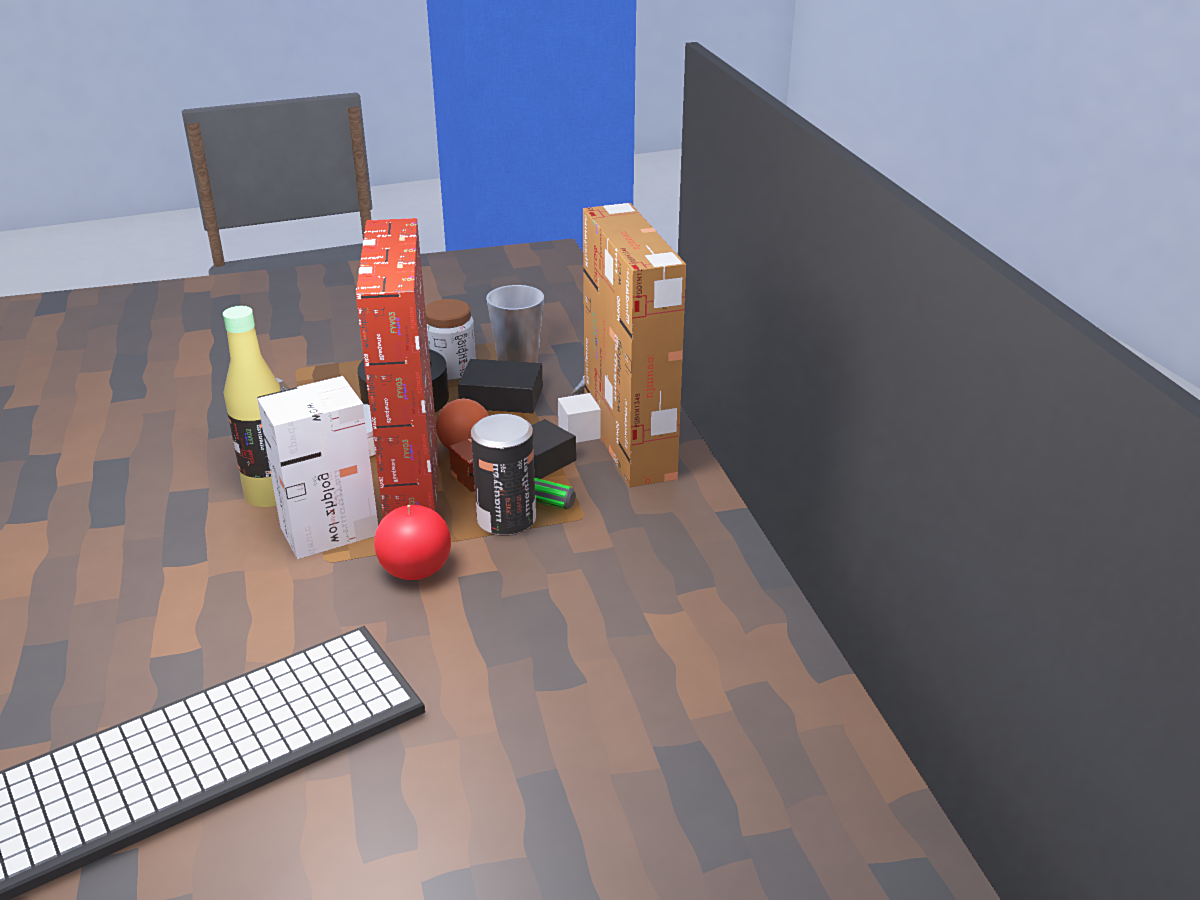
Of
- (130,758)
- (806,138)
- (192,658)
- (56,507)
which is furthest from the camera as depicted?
(806,138)

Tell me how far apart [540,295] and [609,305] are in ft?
0.893

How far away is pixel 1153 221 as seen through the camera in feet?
11.138

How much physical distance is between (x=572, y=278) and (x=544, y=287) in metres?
0.056

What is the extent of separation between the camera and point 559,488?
4.346ft

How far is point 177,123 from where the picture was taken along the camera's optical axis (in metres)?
4.403

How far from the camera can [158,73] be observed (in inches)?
169.02

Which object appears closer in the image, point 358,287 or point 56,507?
point 358,287

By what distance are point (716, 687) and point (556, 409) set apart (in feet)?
1.769

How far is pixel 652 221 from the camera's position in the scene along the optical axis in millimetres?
4453

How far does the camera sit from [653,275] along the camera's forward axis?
48.58 inches

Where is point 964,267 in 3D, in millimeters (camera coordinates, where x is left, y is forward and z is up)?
(-368, 1183, 184)

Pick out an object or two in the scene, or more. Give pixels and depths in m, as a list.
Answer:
- can (504, 474): 1.242 m
- ball (458, 421): 1.391 m

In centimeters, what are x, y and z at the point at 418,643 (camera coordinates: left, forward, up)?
(17.7, 114.3, -18.9)

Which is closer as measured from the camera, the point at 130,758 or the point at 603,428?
the point at 130,758

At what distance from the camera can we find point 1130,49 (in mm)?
3355

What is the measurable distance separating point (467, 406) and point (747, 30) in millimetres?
4096

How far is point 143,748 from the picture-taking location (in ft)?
3.307
